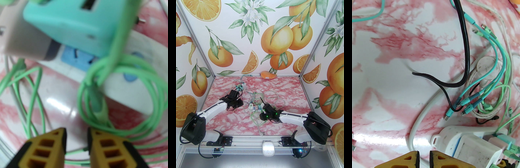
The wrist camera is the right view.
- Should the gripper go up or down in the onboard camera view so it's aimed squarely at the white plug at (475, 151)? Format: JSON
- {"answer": "down"}
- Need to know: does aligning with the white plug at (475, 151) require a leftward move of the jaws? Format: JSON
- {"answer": false}
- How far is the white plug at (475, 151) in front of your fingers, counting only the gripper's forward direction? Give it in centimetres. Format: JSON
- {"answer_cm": 2.0}
